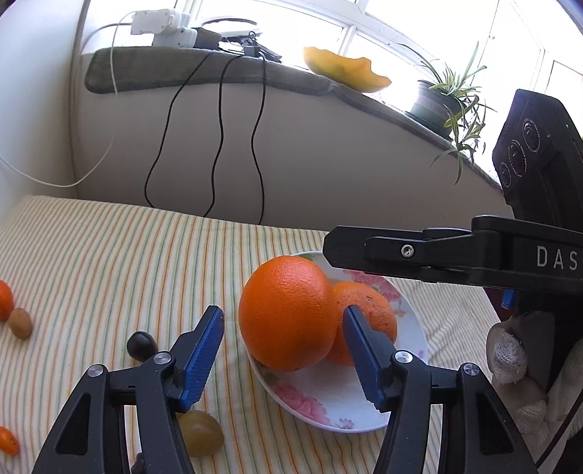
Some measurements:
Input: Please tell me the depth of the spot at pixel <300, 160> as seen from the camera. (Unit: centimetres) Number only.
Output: 42.5
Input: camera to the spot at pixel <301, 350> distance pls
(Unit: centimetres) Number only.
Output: 12.4
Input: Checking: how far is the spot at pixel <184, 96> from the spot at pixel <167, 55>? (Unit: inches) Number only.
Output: 3.2
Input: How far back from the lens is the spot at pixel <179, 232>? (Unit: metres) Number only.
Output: 0.248
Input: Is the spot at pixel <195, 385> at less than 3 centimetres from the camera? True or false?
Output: false
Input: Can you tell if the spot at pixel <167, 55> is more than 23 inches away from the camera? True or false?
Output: false
